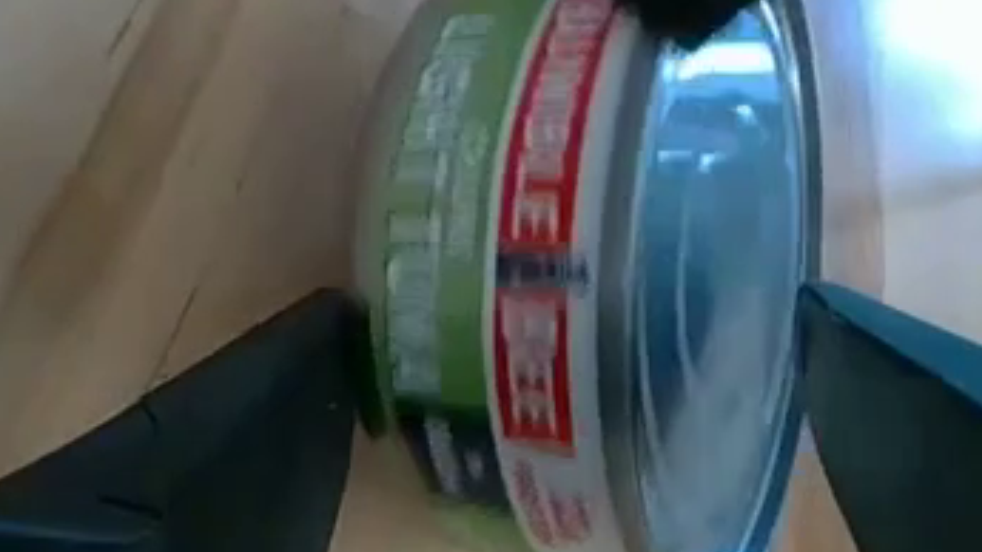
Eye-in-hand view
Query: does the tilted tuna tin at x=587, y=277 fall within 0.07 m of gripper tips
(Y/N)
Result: Y.
